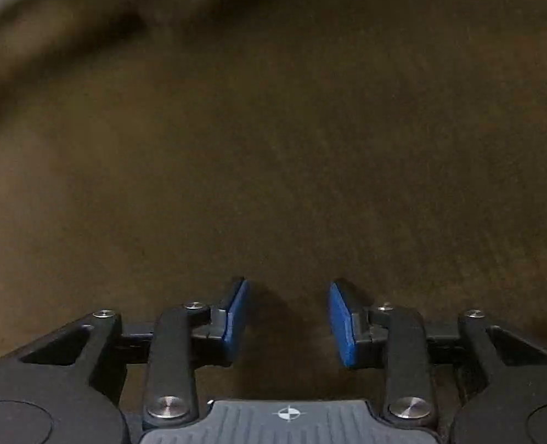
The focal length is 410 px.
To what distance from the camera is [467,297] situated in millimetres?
149

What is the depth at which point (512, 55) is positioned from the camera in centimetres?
17.1

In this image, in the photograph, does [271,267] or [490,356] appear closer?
[490,356]

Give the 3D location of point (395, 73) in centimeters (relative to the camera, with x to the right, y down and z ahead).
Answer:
(6.0, -7.3, 18.6)

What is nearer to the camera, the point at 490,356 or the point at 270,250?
the point at 490,356

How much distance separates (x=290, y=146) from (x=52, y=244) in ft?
0.490

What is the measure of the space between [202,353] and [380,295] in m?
0.090

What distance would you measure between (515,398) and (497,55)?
180mm

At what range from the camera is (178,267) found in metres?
0.190

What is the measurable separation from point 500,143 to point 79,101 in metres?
0.240

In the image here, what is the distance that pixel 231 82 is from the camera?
0.209 m

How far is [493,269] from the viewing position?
0.487 ft

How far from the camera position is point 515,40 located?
17.3 centimetres

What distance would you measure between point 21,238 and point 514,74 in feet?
0.980

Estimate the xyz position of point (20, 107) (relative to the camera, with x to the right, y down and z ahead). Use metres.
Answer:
(-0.187, -0.080, 0.250)

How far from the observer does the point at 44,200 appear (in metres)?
0.225

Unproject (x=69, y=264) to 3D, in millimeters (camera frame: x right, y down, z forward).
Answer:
(-114, 25, 209)

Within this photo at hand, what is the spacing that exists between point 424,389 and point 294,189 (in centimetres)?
12.9

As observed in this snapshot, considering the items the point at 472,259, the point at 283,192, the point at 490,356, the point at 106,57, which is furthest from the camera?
the point at 106,57

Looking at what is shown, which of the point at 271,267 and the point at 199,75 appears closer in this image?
the point at 271,267

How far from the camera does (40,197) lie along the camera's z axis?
22.7 cm

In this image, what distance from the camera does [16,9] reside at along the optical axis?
10.06 inches

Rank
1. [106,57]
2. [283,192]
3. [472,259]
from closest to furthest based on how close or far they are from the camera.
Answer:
[472,259]
[283,192]
[106,57]
